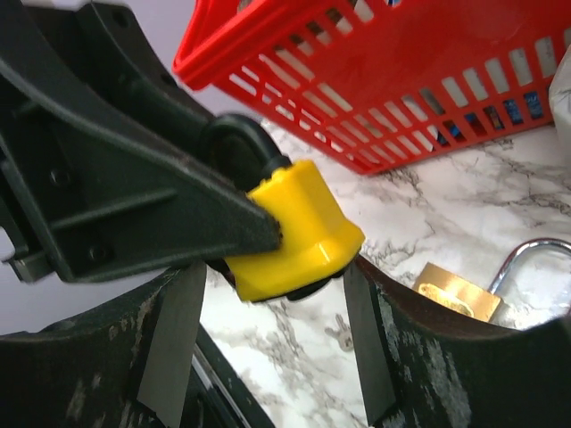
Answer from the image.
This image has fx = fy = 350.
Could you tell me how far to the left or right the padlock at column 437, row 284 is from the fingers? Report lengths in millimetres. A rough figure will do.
134 mm to the right

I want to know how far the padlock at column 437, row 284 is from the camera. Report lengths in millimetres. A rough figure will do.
296 mm

